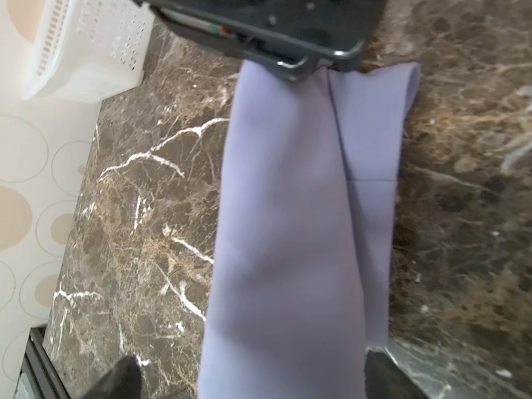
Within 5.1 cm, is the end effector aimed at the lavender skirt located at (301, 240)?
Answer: yep
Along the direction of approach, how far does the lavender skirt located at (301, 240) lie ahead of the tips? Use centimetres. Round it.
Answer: 4
